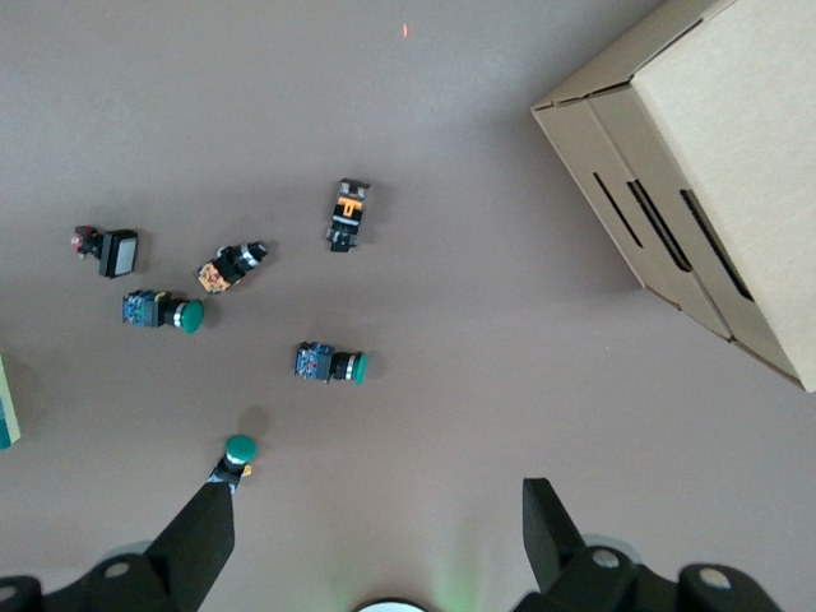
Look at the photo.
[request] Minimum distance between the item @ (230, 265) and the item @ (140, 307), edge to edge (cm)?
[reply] 2 centimetres
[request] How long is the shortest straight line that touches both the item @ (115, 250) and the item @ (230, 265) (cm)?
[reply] 7 centimetres
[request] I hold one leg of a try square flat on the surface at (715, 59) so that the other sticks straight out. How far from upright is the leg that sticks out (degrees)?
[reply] 2°
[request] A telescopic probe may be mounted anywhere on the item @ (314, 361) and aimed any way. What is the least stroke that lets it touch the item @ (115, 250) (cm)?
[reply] 20 centimetres
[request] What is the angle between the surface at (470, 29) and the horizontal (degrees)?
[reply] 0°
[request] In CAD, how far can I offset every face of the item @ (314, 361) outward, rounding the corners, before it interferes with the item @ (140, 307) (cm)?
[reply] 11 centimetres
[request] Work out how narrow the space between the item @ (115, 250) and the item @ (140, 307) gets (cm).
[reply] 2 centimetres
